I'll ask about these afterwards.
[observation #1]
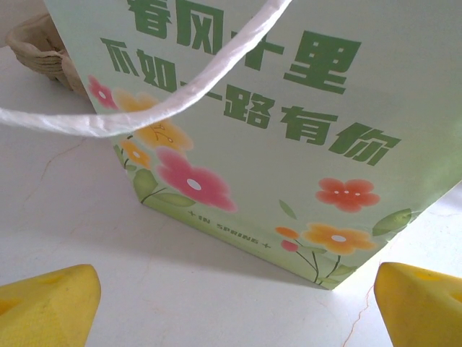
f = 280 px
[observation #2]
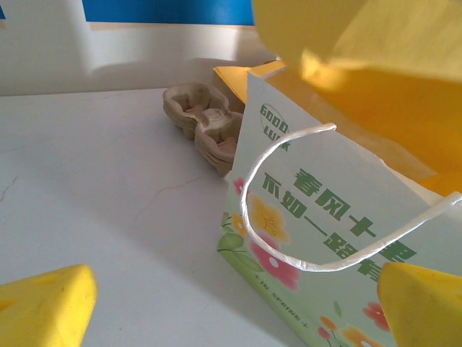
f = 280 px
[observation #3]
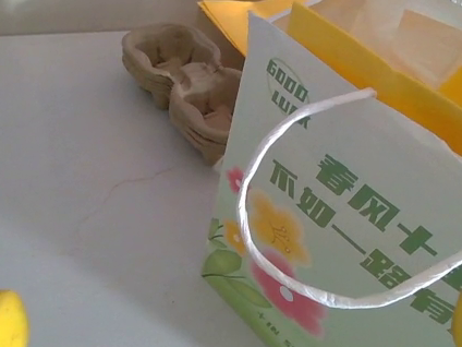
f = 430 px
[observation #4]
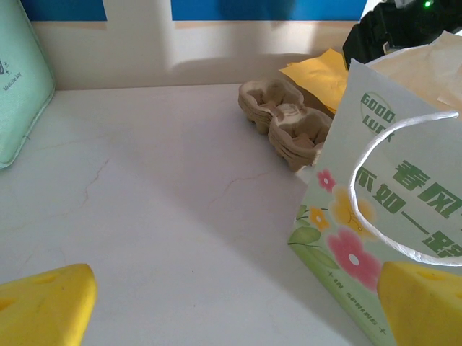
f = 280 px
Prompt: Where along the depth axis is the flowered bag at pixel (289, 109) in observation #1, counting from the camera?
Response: 11.3 cm

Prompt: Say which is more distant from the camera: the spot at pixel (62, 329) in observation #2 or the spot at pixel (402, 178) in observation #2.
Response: the spot at pixel (402, 178) in observation #2

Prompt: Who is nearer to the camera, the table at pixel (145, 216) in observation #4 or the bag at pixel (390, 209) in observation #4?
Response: the bag

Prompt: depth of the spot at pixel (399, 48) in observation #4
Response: 33.6 cm

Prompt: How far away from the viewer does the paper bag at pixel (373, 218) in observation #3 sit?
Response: 19.9 cm

